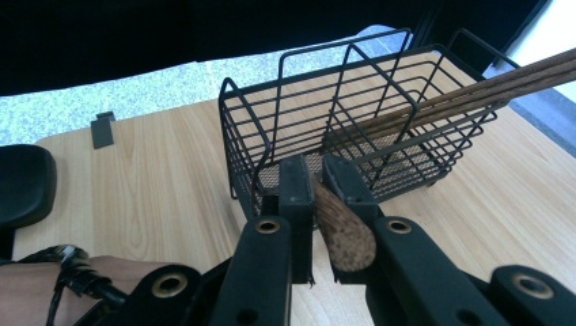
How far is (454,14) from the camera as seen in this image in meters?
1.222

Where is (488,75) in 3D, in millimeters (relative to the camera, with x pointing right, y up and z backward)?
(1105, 479, -1611)

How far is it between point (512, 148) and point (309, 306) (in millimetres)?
326

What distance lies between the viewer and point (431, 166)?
0.316 meters

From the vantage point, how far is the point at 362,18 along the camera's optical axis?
1.337 meters

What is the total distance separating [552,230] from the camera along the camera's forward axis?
0.300m

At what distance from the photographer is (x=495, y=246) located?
28.5 centimetres

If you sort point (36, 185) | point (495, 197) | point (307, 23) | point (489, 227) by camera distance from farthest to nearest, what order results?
point (307, 23)
point (495, 197)
point (489, 227)
point (36, 185)

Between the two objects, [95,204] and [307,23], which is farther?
[307,23]

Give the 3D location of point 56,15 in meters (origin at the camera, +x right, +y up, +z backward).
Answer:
(-0.669, 0.426, -0.850)

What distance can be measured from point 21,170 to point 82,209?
68 mm

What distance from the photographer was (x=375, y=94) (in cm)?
41.7

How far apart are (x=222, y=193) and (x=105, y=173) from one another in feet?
0.413

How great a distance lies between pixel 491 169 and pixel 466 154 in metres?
0.031

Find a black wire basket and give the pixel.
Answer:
[353,116]

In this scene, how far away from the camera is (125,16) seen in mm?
926

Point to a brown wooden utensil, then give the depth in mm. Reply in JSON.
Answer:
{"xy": [348, 237], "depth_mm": 70}

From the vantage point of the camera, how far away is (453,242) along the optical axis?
11.23 inches

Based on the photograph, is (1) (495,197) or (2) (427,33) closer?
(1) (495,197)
